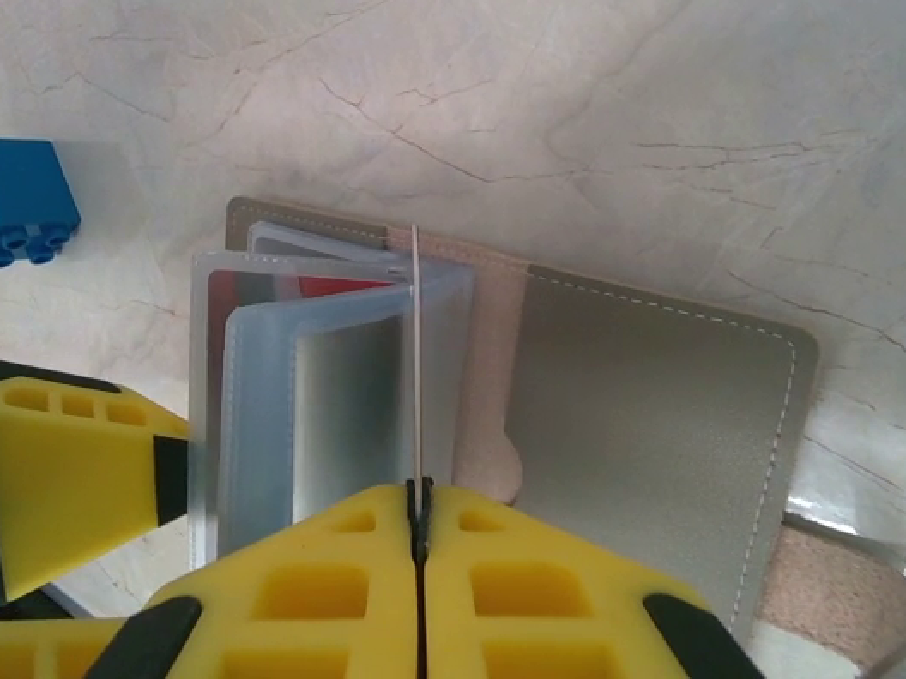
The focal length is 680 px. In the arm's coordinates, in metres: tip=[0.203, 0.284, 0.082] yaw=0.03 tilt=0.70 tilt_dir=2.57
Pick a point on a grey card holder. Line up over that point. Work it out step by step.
Grey card holder: at (640, 405)
Going straight down, the gripper lands at: (596, 403)
Offset right in the picture ≈ 0.010 m
Offset up in the picture ≈ 0.002 m
Picture right, in the arm's axes = (cos(yaw), sin(yaw)) = (cos(0.03), sin(0.03)) = (1.000, 0.030)
Picture up, in the arm's axes = (-sin(yaw), cos(yaw)) = (-0.030, 1.000)
Move = offset right × picture right + offset up × picture up = 0.010 × (1.000, 0.030) + 0.002 × (-0.030, 1.000) = (0.010, 0.002) m
Target = tip + move = (0.203, 0.284) + (0.010, 0.002) = (0.213, 0.286) m
Length of the move = √(0.010² + 0.002²) = 0.010 m
Already lined up (within 0.02 m)? 0.010 < 0.02, so yes
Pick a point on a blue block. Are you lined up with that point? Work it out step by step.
Blue block: at (11, 198)
Going straight down, the gripper lands at: (596, 403)
Offset right in the picture ≈ -0.218 m
Offset up in the picture ≈ 0.051 m
Picture right, in the arm's axes = (cos(yaw), sin(yaw)) = (cos(0.03), sin(0.03)) = (1.000, 0.030)
Picture up, in the arm's axes = (-sin(yaw), cos(yaw)) = (-0.030, 1.000)
Move = offset right × picture right + offset up × picture up = -0.218 × (1.000, 0.030) + 0.051 × (-0.030, 1.000) = (-0.220, 0.044) m
Target = tip + move = (0.203, 0.284) + (-0.220, 0.044) = (-0.017, 0.328) m
Length of the move = √((-0.220)² + 0.044²) = 0.224 m
Lined up (within 0.02 m)? 0.224 ≥ 0.02, so no
